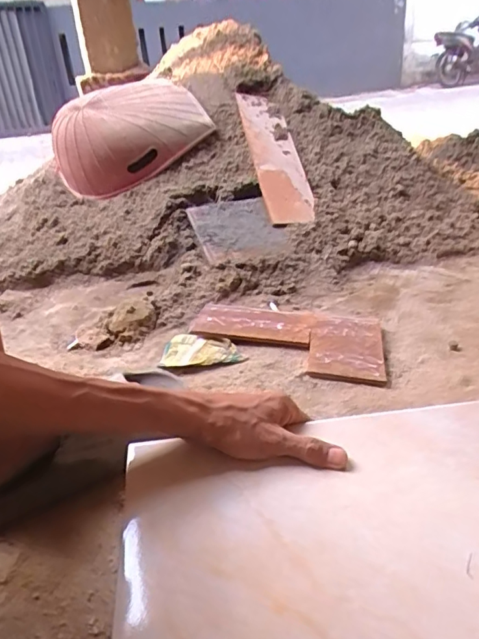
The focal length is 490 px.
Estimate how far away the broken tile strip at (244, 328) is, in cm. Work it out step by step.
Edges: (193, 319), (311, 331)
Physical size ≈ 19.6 cm
Size in the image = √((311 - 193)² + (331 - 319)²) = 119 px
Distance = focal length · physical size / size in the image = 490 · 19.6 / 119 = 80.7 cm
